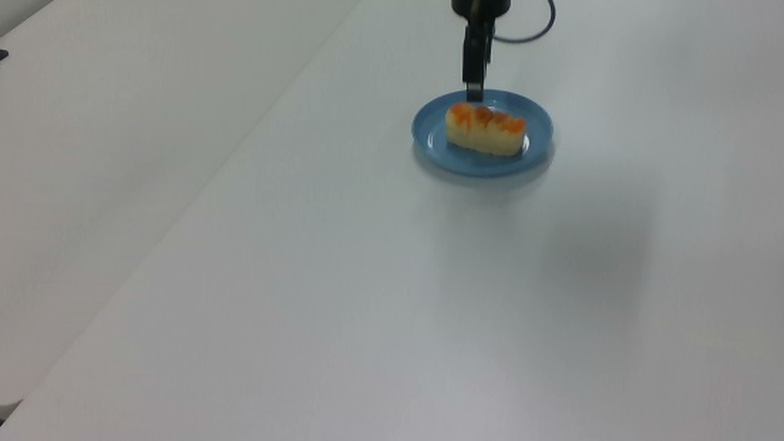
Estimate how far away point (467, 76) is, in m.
1.084
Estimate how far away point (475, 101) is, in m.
1.133
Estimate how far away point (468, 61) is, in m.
1.070
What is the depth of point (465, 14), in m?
1.071
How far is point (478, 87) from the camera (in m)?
1.109
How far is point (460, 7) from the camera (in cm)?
107.1
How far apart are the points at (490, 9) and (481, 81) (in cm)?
9.0
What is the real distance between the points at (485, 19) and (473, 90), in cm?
9.7
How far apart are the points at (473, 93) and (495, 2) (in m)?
0.125
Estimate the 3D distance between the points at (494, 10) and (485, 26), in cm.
2.5
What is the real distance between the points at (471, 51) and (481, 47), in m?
0.014
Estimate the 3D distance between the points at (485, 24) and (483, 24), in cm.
1.0
